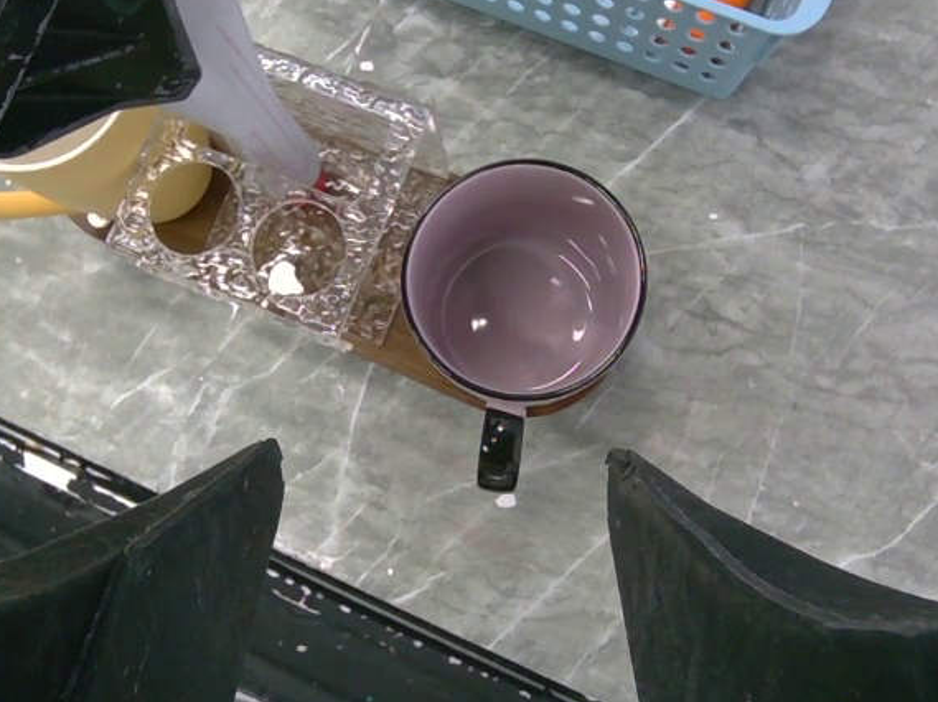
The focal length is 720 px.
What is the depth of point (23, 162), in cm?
25.8
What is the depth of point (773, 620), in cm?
6.7
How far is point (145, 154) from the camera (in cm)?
27.6
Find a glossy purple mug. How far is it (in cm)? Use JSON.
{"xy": [523, 285], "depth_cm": 33.6}
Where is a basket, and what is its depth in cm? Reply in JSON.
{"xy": [640, 22], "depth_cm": 32.7}
